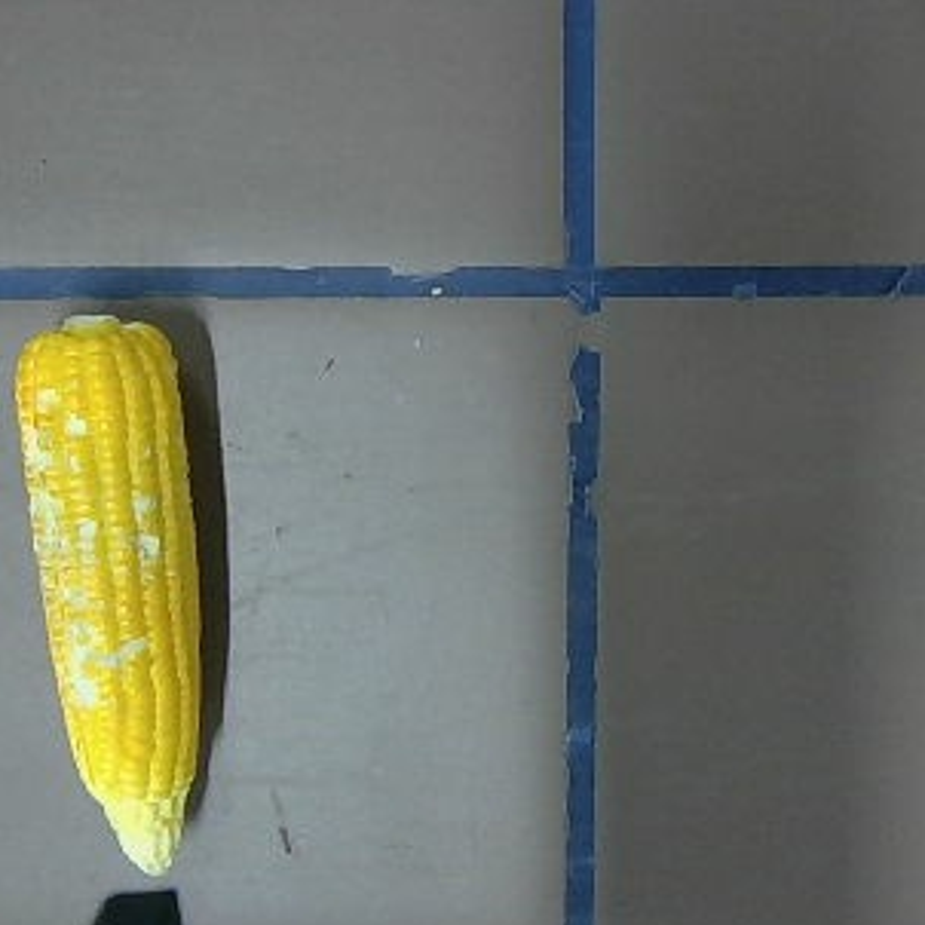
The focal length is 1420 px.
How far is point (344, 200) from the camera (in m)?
0.466
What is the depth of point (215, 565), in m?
0.488
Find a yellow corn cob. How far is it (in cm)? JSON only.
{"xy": [96, 381], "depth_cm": 44.3}
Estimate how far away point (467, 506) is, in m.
0.483
